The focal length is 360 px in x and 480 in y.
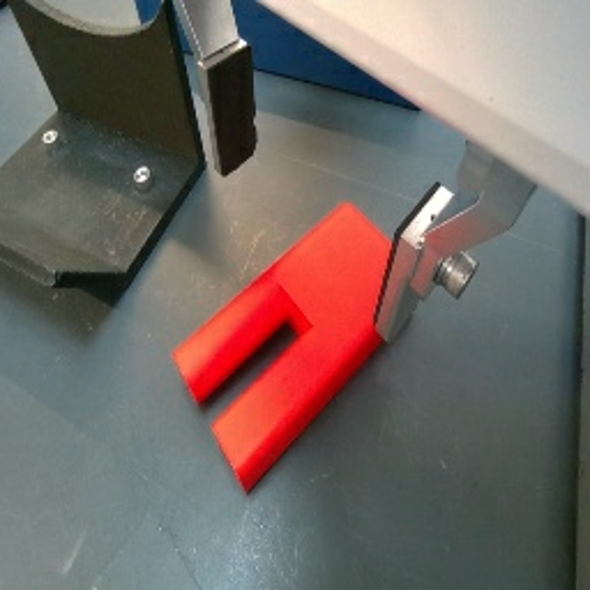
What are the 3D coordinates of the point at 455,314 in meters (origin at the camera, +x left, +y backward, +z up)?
(-0.079, -0.171, -0.007)

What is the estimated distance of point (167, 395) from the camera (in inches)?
6.28

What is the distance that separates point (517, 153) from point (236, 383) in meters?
0.127

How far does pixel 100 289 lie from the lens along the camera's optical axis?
0.187m

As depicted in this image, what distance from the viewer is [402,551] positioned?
128 mm

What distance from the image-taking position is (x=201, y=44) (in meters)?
0.137

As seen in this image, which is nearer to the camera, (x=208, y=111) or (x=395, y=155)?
(x=208, y=111)

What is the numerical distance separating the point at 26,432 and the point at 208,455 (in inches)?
3.21

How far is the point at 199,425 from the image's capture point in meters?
0.153

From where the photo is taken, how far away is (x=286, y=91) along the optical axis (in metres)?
0.259

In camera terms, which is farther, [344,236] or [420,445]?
[344,236]

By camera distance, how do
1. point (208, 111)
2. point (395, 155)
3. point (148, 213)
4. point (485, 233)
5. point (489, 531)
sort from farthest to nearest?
point (395, 155), point (148, 213), point (208, 111), point (489, 531), point (485, 233)

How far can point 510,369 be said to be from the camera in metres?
0.157

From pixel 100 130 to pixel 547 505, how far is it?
0.928 ft

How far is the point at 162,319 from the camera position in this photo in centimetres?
17.7

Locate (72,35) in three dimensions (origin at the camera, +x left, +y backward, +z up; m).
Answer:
(0.122, -0.201, 0.110)

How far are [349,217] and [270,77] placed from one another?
0.458 feet

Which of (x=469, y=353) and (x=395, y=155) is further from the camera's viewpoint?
(x=395, y=155)

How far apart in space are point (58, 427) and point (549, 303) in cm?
22.9

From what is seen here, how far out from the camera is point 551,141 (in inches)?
2.23

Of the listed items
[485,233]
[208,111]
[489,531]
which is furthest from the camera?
[208,111]

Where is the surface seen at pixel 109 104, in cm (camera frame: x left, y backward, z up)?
(11.2, -22.2, 8.9)

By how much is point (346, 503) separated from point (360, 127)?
0.578ft
